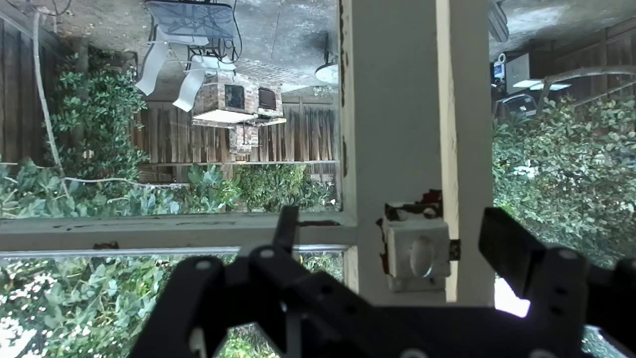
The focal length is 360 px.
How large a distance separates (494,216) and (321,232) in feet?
0.284

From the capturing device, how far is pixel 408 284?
0.632ft

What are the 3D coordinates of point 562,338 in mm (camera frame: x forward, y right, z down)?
(73, 48, 32)

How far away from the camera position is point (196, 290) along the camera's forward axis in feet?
0.320

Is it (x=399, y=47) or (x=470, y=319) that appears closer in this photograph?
(x=470, y=319)

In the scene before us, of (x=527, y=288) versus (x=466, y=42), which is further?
(x=466, y=42)

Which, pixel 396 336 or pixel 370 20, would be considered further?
pixel 370 20

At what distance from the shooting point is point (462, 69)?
0.301m

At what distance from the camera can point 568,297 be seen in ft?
0.292

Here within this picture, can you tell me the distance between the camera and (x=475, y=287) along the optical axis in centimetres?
29.8

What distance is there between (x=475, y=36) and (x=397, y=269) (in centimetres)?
22.1

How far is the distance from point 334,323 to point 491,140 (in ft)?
0.885

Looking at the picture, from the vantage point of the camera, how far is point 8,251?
20.4 centimetres

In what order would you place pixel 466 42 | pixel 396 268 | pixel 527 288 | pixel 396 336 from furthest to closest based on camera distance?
pixel 466 42 > pixel 396 268 > pixel 527 288 > pixel 396 336

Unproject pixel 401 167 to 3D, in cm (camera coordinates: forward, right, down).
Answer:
(19.6, 4.3, -0.7)

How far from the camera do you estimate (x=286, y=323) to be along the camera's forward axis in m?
0.098

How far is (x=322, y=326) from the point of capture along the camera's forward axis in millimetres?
84

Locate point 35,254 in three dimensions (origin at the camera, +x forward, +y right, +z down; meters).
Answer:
(0.211, -0.166, 0.043)

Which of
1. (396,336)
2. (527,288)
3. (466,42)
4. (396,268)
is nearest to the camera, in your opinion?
(396,336)

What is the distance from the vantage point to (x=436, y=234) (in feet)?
0.596

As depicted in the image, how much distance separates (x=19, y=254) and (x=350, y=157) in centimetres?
19.5

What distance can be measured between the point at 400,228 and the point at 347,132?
0.063 m

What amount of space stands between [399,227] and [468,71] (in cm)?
18.1
